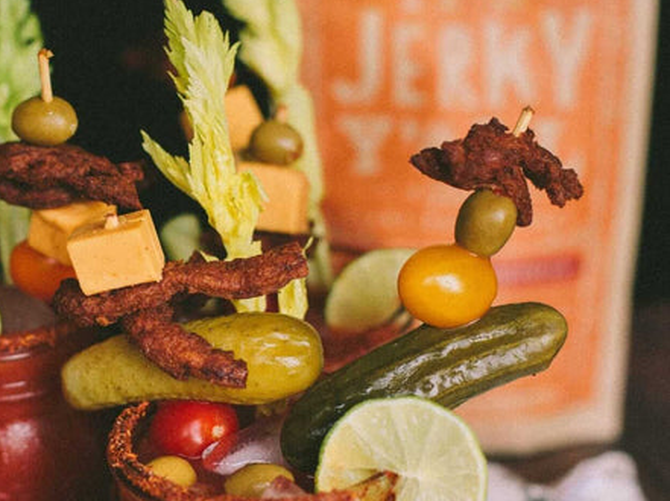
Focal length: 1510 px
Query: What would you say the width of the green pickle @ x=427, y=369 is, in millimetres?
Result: Roughly 23 mm.
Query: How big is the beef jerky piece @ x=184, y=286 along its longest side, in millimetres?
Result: It's 70 mm long.
